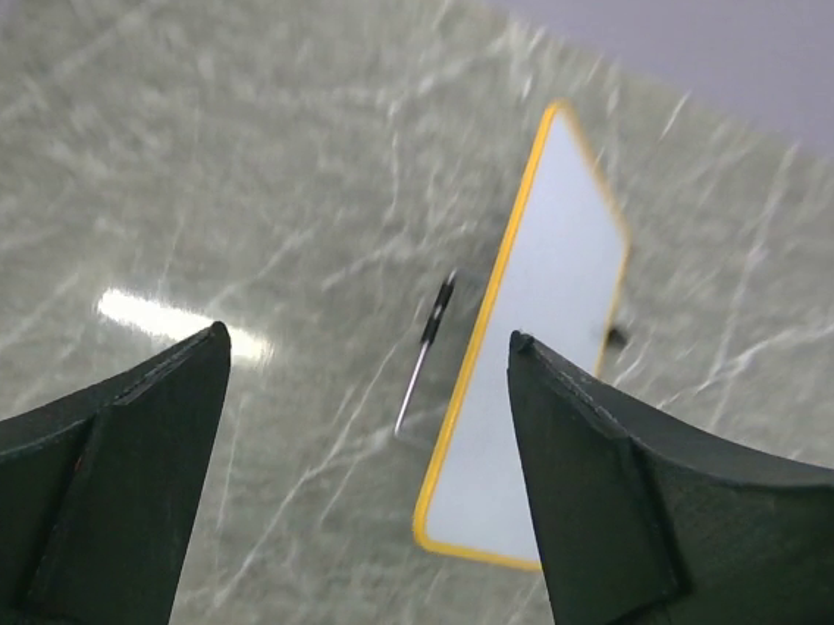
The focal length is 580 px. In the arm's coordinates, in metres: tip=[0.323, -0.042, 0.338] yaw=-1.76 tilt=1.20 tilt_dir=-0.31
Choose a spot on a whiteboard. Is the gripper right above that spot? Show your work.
Whiteboard: pixel (554, 286)
Going straight down, the gripper lands at: (259, 414)
Error right in the picture ≈ 0.190 m
Error up in the picture ≈ 0.088 m
Picture right, in the arm's axes = (cos(yaw), sin(yaw)) = (cos(-1.76), sin(-1.76)) = (-0.188, -0.982)
Picture up, in the arm's axes = (-sin(yaw), cos(yaw)) = (0.982, -0.188)
Move = error right × picture right + error up × picture up = 0.190 × (-0.188, -0.982) + 0.088 × (0.982, -0.188) = (0.051, -0.203) m
Target = tip + move = (0.323, -0.042) + (0.051, -0.203) = (0.374, -0.245) m
Length of the move = √(0.051² + (-0.203)²) = 0.209 m
Lined up (within 0.02 m)? 0.209 ≥ 0.02, so no
